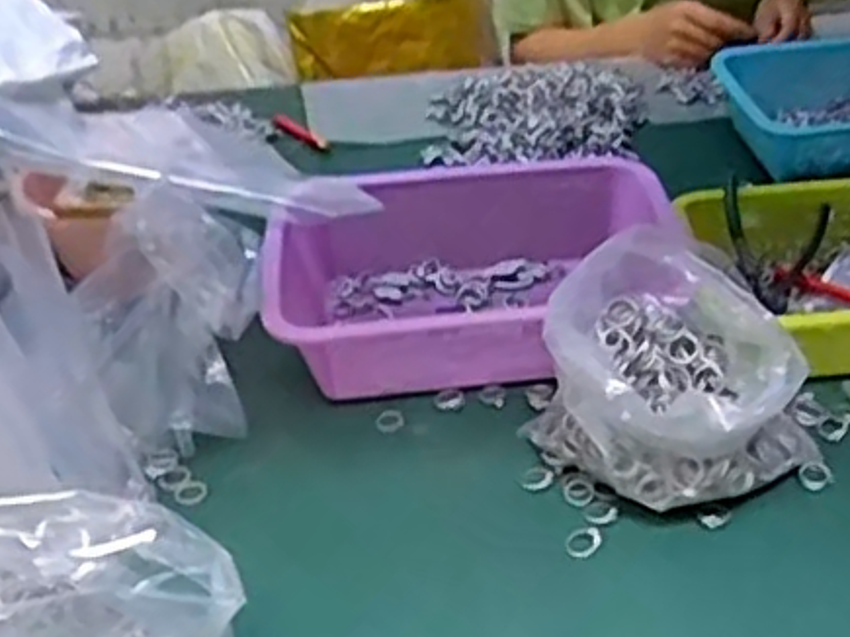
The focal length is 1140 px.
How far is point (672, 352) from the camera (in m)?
0.672
